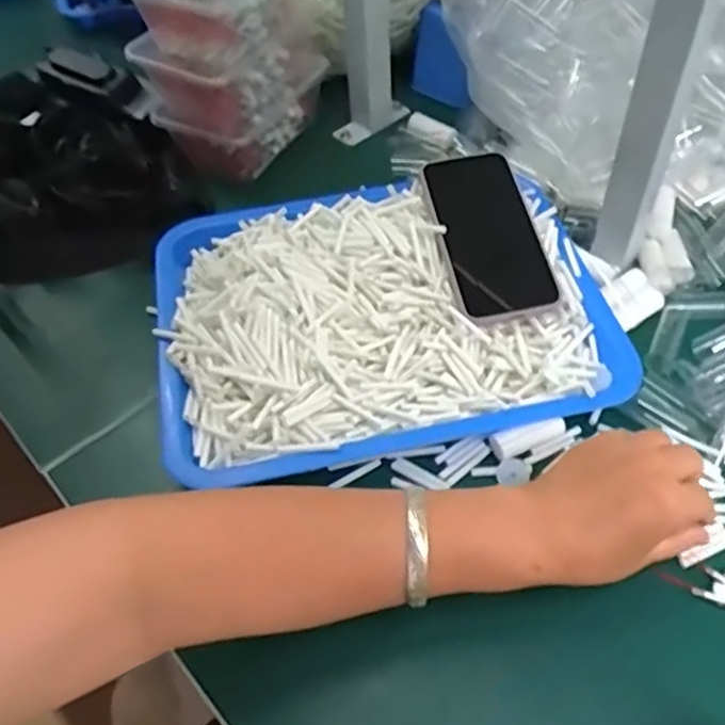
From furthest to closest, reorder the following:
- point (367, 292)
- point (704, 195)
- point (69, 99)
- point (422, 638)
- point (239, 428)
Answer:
1. point (69, 99)
2. point (704, 195)
3. point (367, 292)
4. point (239, 428)
5. point (422, 638)

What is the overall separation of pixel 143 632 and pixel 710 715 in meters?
0.291

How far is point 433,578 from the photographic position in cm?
36.2

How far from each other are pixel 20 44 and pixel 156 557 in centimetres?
77.0

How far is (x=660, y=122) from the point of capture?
17.87 inches

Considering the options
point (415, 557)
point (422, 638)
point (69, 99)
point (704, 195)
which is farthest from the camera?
point (69, 99)

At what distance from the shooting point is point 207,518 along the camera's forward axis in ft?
1.125

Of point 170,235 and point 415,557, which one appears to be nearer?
point 415,557

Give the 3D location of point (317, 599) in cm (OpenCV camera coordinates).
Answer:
(-2.2, 11.7, 35.5)

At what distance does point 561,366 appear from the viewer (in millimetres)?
487

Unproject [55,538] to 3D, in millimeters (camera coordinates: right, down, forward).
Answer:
(-135, 77, 320)

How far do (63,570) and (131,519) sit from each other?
36mm

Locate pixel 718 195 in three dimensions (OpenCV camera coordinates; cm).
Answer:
(30.5, -14.3, 57.8)

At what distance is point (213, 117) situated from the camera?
0.642m

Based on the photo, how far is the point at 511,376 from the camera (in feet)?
1.626

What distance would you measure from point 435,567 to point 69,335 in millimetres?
398

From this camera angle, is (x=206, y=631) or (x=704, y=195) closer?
(x=206, y=631)

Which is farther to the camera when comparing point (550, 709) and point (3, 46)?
point (3, 46)

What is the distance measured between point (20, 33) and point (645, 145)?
74.2 cm

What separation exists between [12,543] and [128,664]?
0.081 m

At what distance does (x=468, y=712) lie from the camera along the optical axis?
15.44 inches

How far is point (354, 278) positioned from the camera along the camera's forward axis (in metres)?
0.526

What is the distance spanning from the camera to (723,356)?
0.505 m
